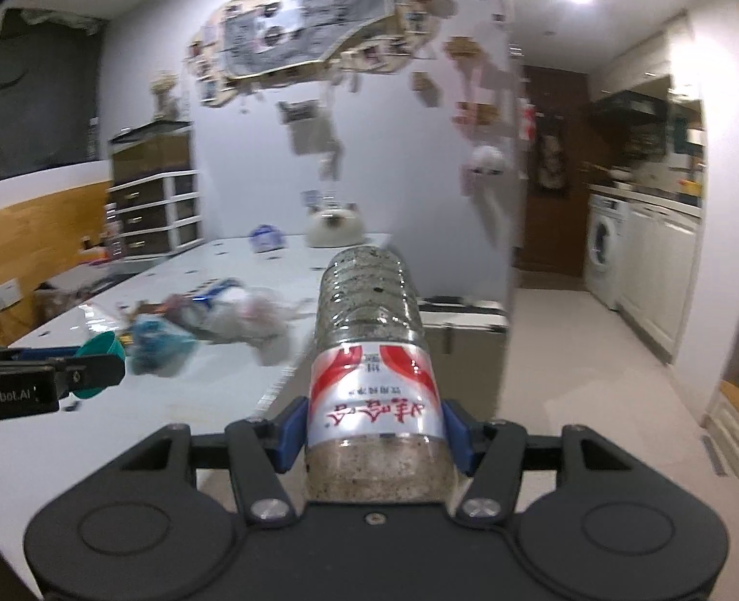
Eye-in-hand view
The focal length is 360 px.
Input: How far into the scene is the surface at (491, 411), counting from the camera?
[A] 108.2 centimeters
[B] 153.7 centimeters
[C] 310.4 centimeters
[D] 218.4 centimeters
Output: A
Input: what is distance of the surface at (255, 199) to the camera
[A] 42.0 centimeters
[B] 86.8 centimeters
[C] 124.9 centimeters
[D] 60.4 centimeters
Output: C
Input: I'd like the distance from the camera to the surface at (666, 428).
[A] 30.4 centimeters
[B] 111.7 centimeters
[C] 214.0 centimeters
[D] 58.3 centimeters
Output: B
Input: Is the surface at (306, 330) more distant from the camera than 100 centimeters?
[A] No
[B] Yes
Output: A
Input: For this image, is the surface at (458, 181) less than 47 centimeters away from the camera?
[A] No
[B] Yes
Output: A
